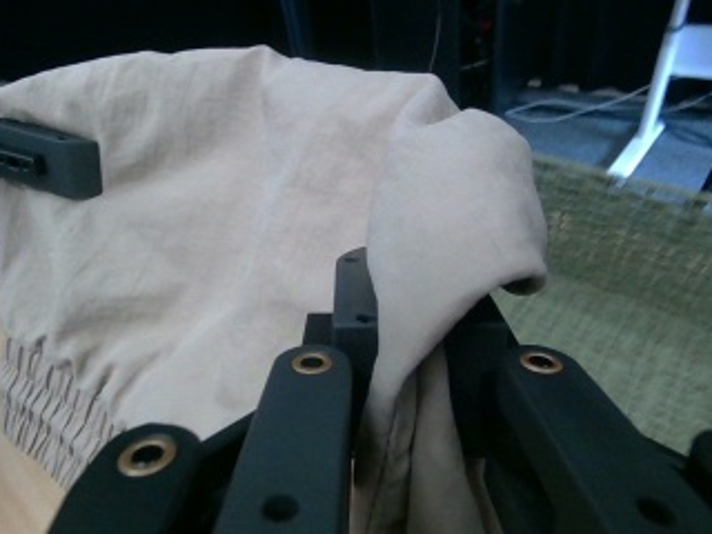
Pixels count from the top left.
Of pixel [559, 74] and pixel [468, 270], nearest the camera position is pixel [468, 270].
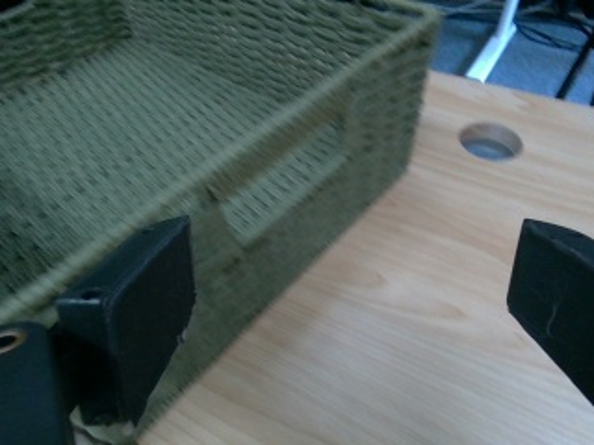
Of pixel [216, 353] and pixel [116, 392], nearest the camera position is pixel [116, 392].
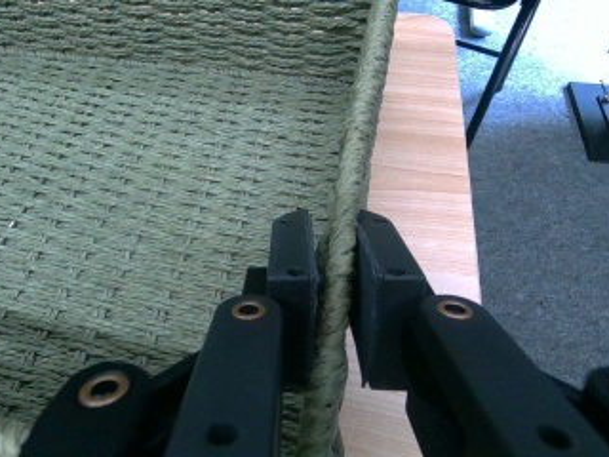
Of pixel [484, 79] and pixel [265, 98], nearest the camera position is pixel [265, 98].
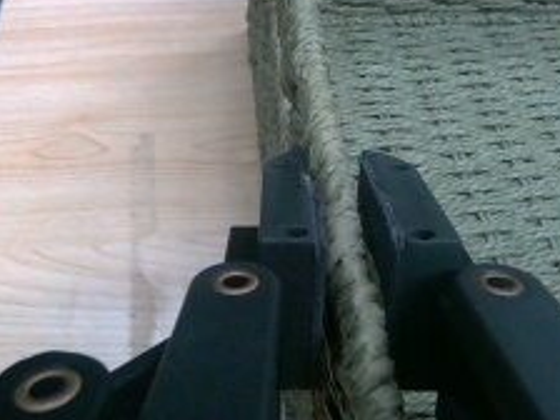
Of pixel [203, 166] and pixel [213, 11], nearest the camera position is pixel [203, 166].
